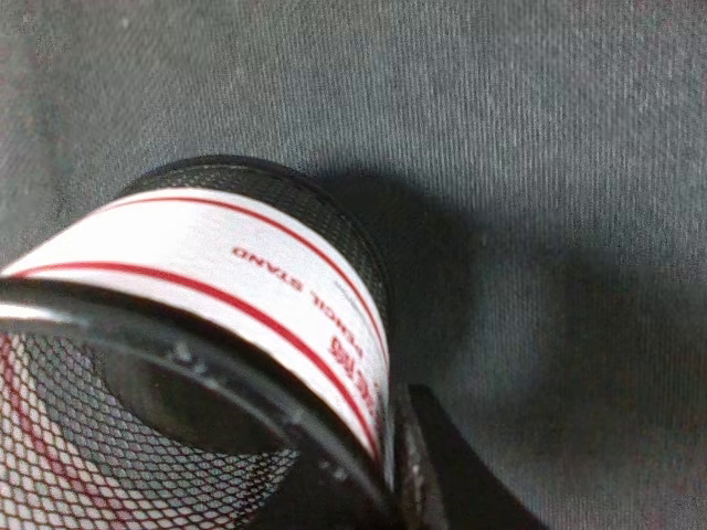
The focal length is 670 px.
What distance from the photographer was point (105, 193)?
21.9 cm

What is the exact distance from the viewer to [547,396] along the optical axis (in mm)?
211

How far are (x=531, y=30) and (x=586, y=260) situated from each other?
0.07 m

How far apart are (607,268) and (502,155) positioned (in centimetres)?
4.5

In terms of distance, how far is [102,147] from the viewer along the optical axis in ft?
0.70

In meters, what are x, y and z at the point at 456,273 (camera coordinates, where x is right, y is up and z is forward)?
(0.031, -0.002, 0.204)

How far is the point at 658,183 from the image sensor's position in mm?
185

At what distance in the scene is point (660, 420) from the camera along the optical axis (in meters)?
0.21

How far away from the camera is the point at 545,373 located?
0.21 m

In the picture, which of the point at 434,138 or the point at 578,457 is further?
the point at 578,457

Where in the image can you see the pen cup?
[233, 287]

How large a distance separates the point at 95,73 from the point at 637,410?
0.19 meters

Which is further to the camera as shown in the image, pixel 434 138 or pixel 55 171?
pixel 55 171

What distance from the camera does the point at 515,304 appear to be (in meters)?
0.20

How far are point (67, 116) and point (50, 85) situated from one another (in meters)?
0.01

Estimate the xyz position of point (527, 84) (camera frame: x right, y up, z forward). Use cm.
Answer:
(4.6, 4.9, 18.3)

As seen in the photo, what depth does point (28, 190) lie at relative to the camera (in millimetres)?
224
